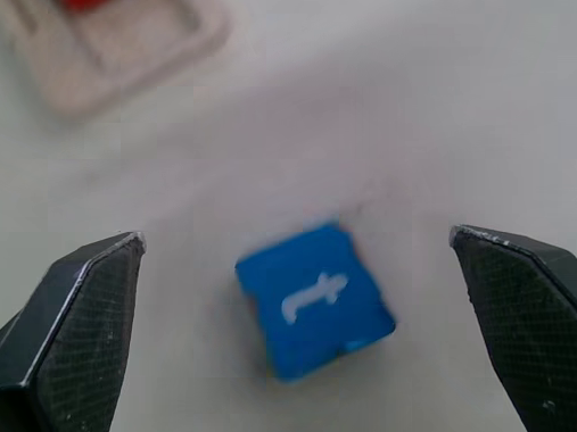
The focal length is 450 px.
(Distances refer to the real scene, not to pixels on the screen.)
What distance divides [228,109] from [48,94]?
5.6 centimetres

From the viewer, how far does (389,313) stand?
10.5cm

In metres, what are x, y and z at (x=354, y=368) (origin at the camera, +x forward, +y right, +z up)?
(0.106, 0.015, -0.036)

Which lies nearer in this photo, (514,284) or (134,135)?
(514,284)

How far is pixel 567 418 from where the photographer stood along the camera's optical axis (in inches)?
2.69

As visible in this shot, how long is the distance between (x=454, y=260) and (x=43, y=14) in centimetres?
14.4

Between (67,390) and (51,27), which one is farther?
(51,27)

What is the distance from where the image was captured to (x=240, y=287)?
0.116 meters

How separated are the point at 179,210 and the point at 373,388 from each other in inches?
2.65

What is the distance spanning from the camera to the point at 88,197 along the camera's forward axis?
12.4 cm

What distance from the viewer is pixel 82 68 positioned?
0.134 m

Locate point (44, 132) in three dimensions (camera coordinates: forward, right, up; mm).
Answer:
(130, -73, 25)

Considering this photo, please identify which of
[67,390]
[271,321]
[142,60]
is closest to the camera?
[67,390]

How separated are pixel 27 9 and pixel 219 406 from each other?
13.6 cm

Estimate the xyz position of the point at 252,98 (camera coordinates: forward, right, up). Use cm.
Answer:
(13.6, -1.1, 3.6)

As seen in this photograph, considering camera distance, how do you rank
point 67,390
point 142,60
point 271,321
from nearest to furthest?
point 67,390 → point 271,321 → point 142,60

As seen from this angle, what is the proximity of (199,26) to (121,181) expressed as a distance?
55 millimetres

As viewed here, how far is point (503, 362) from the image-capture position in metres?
0.084

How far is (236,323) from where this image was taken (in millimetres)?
112

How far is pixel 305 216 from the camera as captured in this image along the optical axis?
0.123 metres

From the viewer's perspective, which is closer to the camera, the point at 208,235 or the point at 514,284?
the point at 514,284

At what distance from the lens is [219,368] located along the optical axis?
0.107 meters
